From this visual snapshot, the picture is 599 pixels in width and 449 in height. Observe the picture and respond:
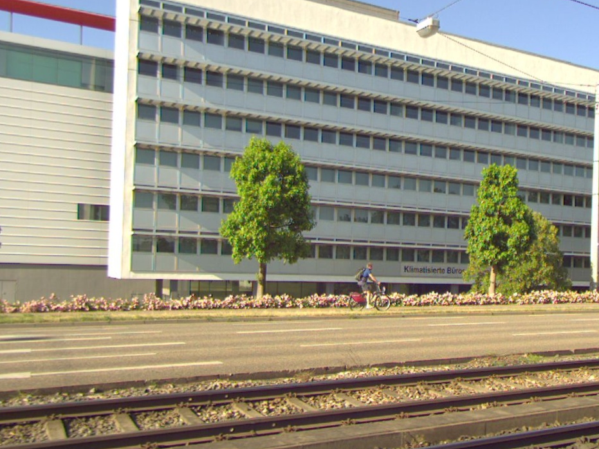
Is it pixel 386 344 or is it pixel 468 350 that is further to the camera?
pixel 386 344

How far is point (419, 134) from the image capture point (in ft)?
202

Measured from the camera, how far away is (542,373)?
9.32m

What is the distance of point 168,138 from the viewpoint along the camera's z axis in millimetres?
53267

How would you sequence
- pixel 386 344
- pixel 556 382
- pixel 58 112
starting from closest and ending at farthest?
pixel 556 382
pixel 386 344
pixel 58 112

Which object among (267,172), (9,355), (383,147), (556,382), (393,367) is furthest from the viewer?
(383,147)

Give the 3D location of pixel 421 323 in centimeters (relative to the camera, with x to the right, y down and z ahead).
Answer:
(349, 269, 1763)

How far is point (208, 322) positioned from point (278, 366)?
884 centimetres

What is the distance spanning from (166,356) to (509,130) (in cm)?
6323

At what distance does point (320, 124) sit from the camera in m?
58.9

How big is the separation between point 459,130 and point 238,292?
44.8 meters

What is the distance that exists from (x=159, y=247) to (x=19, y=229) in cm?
1957

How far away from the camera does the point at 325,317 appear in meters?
19.6

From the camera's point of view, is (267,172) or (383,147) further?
(383,147)

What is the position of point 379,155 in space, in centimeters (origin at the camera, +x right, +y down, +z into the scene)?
(783, -641, 6120)

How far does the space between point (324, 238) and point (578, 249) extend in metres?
32.0

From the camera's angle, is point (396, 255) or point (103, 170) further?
point (103, 170)

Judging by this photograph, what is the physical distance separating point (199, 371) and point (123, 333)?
6.42 meters

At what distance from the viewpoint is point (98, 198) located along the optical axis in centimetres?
6726

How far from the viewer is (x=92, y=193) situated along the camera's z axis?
220 ft

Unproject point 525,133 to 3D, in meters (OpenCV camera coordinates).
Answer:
(25.12, -9.75, 68.69)

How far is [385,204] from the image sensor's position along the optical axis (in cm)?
6001

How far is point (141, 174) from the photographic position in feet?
172
